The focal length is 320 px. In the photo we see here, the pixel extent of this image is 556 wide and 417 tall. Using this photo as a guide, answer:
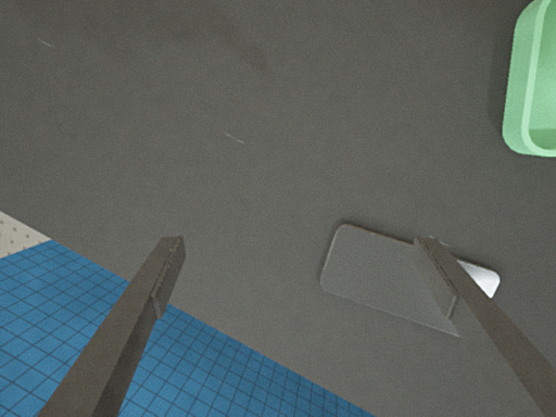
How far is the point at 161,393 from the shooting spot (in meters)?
0.491

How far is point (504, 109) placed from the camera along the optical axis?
27.1 cm

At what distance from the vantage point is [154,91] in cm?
32.2

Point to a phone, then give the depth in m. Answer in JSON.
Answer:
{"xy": [389, 276], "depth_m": 0.313}

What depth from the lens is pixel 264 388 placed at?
1.923ft

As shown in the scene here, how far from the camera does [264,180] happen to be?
0.323 m

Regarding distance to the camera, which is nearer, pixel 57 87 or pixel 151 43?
pixel 151 43

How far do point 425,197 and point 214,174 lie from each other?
0.680 ft

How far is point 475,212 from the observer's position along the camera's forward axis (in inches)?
11.55

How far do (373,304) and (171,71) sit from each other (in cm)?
30.8

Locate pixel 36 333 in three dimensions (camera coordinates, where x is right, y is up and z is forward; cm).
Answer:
(-37.0, -19.2, 48.9)

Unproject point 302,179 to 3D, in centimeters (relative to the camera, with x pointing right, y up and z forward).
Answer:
(2.4, 2.8, 31.6)

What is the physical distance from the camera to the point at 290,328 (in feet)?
1.167

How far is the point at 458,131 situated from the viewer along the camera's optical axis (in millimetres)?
281

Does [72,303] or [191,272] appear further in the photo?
[72,303]

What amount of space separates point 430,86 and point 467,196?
10.4 centimetres

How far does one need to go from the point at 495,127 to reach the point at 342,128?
129 millimetres

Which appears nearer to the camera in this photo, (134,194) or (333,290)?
(333,290)
